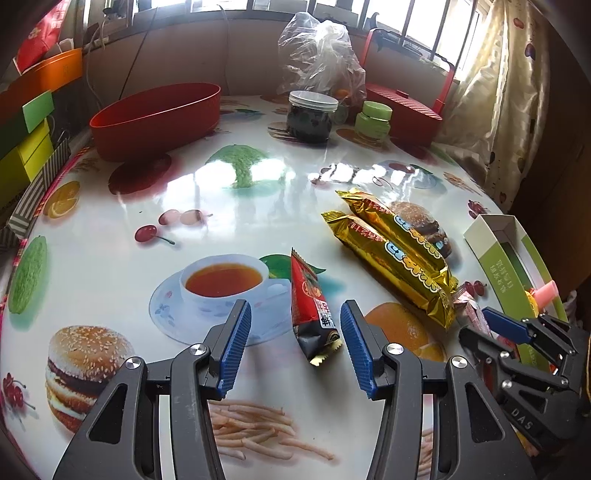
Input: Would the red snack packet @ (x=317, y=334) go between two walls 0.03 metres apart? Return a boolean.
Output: True
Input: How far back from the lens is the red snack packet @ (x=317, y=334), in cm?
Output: 10.8 centimetres
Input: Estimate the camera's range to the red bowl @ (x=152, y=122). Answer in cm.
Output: 19.5 centimetres
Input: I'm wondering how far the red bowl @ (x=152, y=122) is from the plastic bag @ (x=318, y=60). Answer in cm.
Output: 27.8 centimetres
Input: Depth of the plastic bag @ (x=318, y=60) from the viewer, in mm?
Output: 282 millimetres
